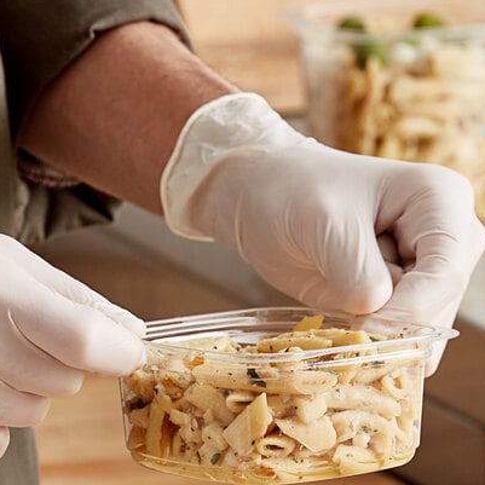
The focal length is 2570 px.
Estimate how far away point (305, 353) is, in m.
0.972
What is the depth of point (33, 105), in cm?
118.0
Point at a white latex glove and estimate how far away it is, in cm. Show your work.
Position in the image: (323, 214)
Endpoints: (173, 154), (468, 275)
Size in pixels = sqrt((468 - 173)^2 + (275 - 154)^2) = 319 px
Physical size: about 13.7 cm
Depth = focal length * physical size / size in pixels = 2570 * 13.7 / 319 = 110.4 cm
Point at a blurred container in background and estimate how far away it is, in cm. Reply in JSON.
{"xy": [410, 79], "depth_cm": 152.5}
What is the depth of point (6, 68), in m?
1.181
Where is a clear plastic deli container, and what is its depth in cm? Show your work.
Position in the image: (276, 394)
Endpoints: (123, 404), (421, 385)
Size in pixels = sqrt((421 - 123)^2 + (404 - 385)^2) = 299 px
Physical size: about 11.4 cm
Depth = focal length * physical size / size in pixels = 2570 * 11.4 / 299 = 98.0 cm
